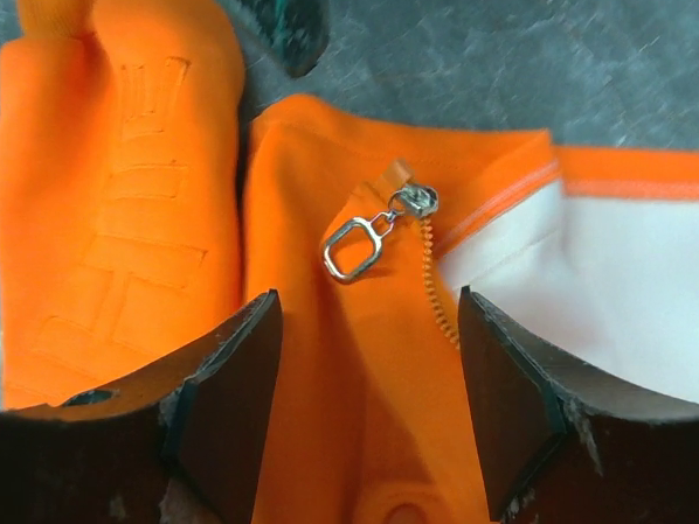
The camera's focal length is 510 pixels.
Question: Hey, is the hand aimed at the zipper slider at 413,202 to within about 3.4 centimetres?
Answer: yes

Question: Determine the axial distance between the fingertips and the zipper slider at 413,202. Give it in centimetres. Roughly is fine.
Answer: 4 centimetres

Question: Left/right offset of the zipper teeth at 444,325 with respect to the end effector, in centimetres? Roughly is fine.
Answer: right by 3 centimetres

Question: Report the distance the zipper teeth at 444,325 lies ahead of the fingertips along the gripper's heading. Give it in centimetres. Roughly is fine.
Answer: 1 centimetre

